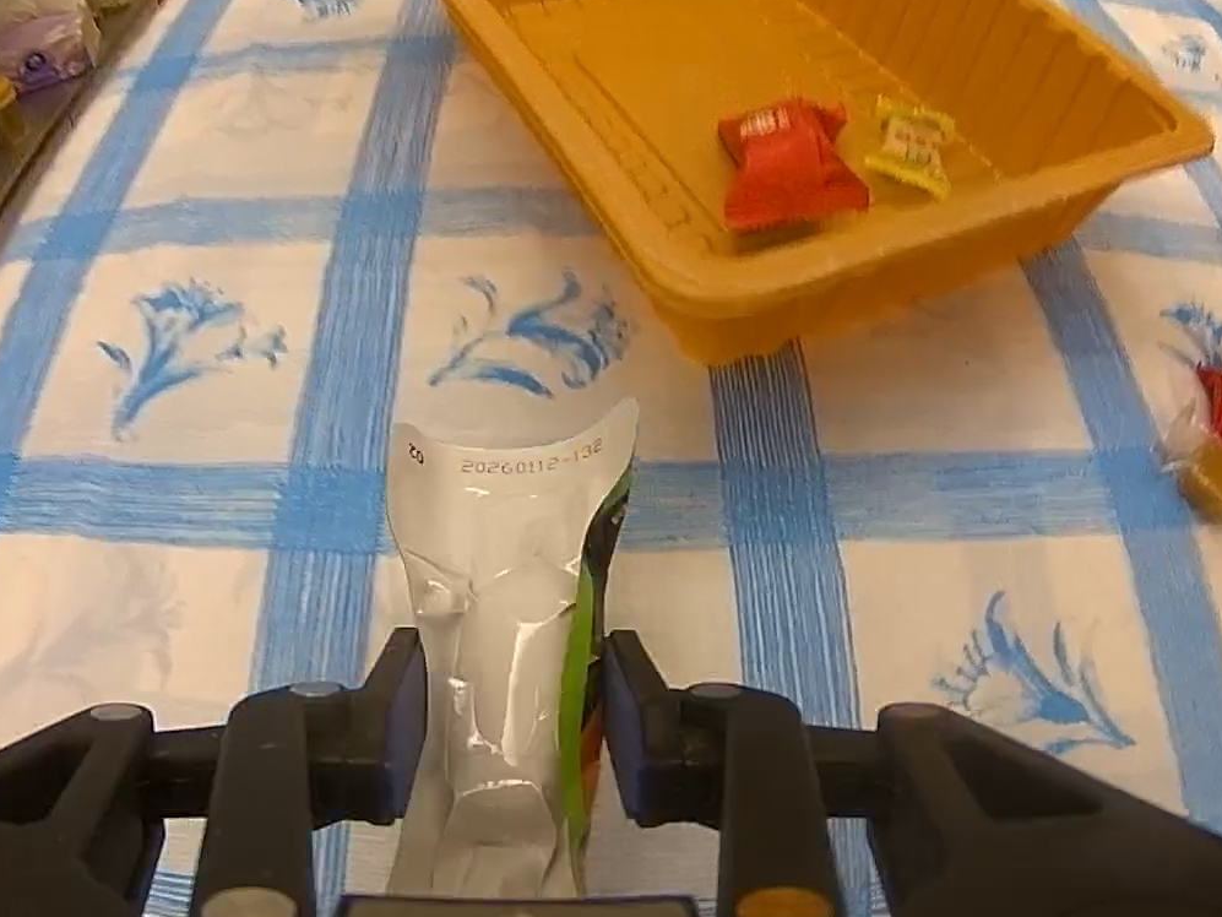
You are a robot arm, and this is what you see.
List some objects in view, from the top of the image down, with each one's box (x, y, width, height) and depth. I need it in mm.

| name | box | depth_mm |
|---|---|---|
| red wrapped candy | [718, 97, 153, 135] | 272 |
| yellow wrapped candy | [862, 97, 94, 103] | 297 |

